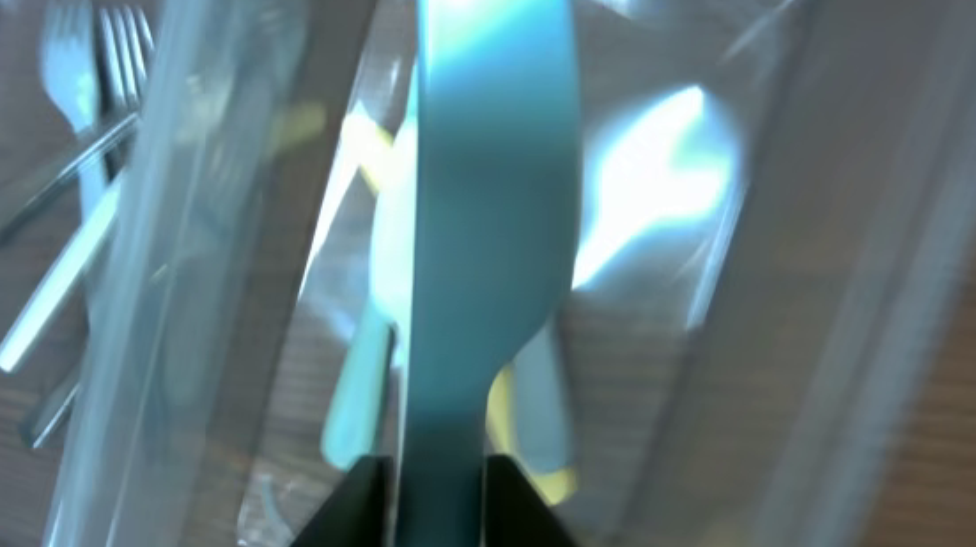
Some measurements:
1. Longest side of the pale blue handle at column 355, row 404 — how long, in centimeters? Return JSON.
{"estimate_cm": 7.1}
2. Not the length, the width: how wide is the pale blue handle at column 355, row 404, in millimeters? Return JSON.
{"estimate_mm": 20}
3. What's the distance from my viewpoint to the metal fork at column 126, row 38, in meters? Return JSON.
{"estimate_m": 0.255}
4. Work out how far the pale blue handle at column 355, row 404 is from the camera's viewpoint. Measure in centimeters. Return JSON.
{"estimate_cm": 24.9}
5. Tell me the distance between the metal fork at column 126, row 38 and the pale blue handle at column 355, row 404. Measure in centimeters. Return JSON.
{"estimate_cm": 19.2}
